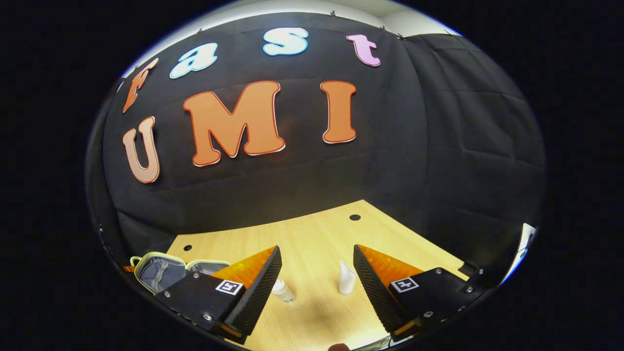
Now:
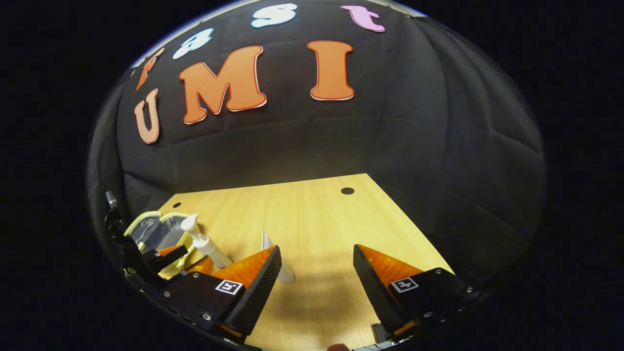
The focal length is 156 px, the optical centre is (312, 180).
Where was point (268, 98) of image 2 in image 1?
[286, 142]
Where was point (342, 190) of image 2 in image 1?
[350, 217]
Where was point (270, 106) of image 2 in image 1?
[287, 150]
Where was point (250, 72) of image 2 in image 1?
[268, 113]
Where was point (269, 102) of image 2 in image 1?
[287, 146]
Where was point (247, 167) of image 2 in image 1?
[262, 207]
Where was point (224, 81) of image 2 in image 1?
[240, 121]
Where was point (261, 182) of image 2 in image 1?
[275, 219]
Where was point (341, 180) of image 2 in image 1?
[346, 209]
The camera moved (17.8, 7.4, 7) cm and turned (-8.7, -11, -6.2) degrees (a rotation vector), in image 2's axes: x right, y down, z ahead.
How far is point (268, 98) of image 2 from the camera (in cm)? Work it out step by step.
Same point in image 1: (286, 142)
Lens distortion: too large to triangulate
Depth ≈ 46.0 cm
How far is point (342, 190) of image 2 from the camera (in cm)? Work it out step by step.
Same point in image 1: (350, 217)
Lens distortion: too large to triangulate
Depth ≈ 57.9 cm
